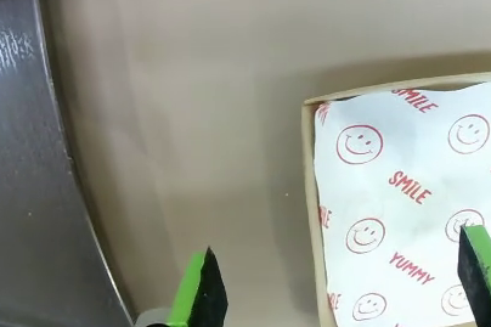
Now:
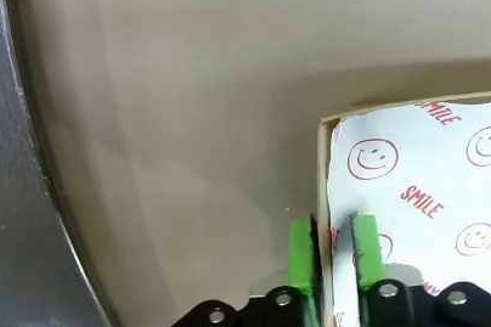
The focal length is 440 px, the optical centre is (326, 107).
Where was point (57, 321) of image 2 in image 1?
[76, 308]
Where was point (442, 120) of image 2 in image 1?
[421, 108]
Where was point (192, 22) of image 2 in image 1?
[201, 26]
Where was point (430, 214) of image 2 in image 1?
[419, 200]
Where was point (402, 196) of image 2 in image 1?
[390, 181]
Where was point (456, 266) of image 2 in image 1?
[448, 254]
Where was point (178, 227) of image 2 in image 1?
[188, 213]
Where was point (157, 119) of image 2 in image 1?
[171, 112]
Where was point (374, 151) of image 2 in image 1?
[360, 137]
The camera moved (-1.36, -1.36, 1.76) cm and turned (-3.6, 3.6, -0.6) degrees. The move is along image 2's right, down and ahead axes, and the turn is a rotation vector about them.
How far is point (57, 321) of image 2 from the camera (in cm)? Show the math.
Match in image 1: (76, 308)
Lens distortion: too large to triangulate
Depth by eye ≈ 18.3 cm
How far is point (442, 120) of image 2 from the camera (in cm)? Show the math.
Match in image 1: (421, 108)
Lens distortion: small
With the camera's turn undone = (421, 108) rotated by (3.6, -3.6, 0.6) degrees = (393, 81)
Shift in x = 393 - 442 = -49 px
Pixels from centre = 393 - 326 = 67 px
Depth = (focal length · move right - pixels from centre · move ahead) / shift = (440 · (-1.36) - 67 · 1.76) / (-49) = (-598.4 - 117.92) / (-49) = -716.32 / (-49) = 14.6 cm
